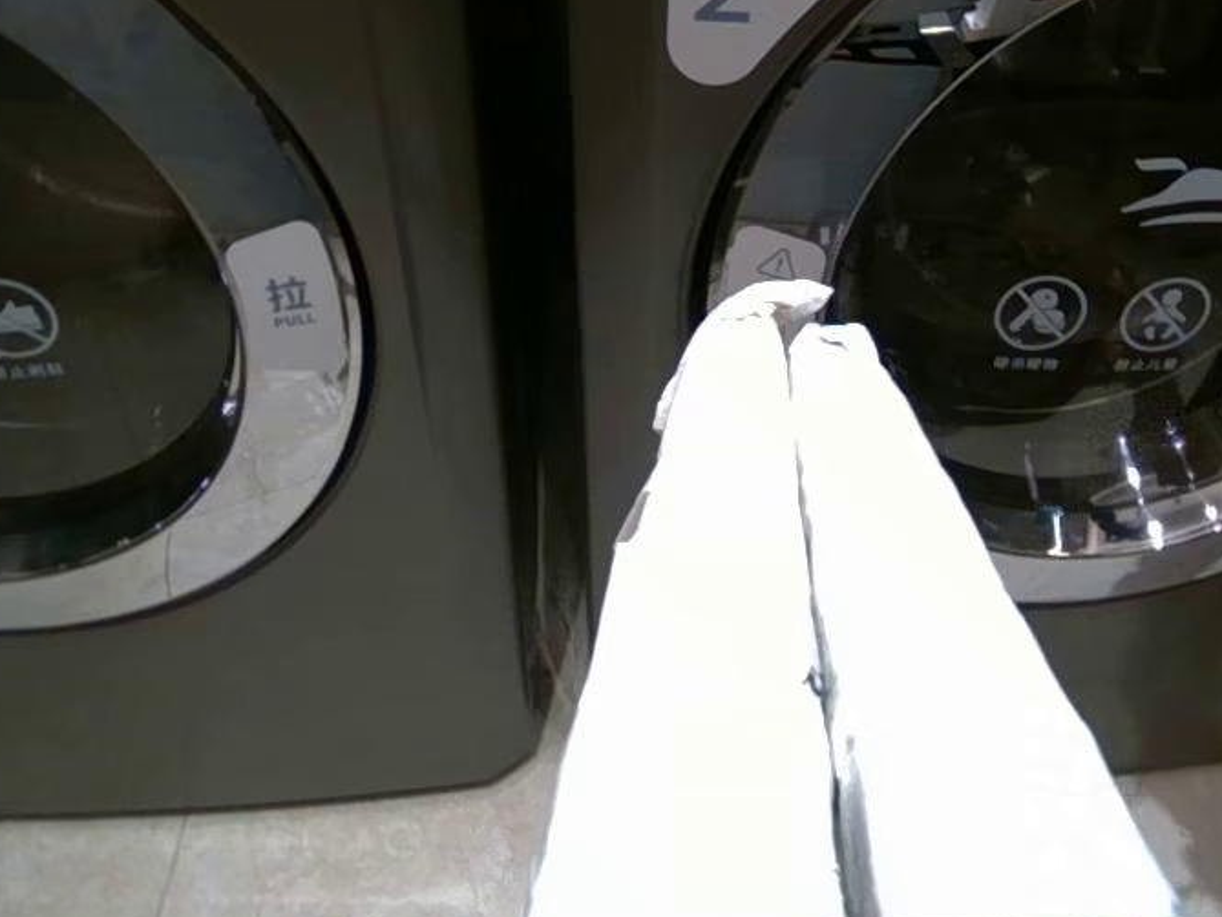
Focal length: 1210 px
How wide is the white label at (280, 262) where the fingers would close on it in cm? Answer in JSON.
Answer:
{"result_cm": 5.5}
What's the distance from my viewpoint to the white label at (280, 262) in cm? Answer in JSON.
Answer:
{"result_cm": 65.5}
